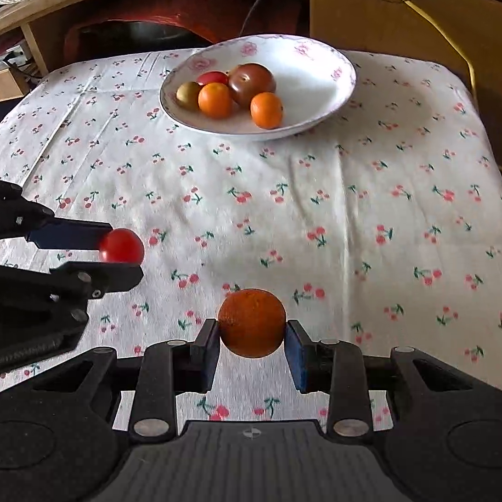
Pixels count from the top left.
Q1. If you pan a magnifier upward starting at the photo's bottom edge, which of the dark tomato near 251,80 or the red tomato near 120,245 does it pass over first?
A1. The red tomato

Q2. Working leftmost-first in the camera view, which should be grasped before the other, the red tomato near 120,245 or the dark tomato near 251,80?
A2. The red tomato

Q3. If this photo were flipped left to right, would the dark tomato near 251,80 appear to the left or right of the red tomato near 120,245?
A3. Left

Q4. At a constant speed, which of the red tomato near 120,245 or the dark tomato near 251,80 would the camera reach later if heading straight for it?
A4. The dark tomato

